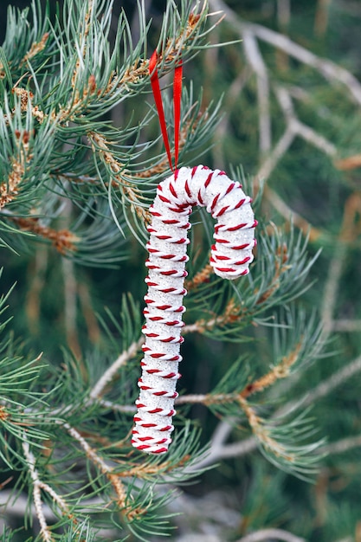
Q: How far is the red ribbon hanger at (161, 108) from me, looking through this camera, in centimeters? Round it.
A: 50 centimeters
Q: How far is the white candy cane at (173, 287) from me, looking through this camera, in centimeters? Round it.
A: 52 centimeters
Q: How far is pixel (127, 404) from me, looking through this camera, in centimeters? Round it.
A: 63 centimeters
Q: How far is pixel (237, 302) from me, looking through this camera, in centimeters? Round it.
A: 57 centimeters
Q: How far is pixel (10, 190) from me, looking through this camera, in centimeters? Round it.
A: 47 centimeters
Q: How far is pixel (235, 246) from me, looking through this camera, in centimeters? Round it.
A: 50 centimeters
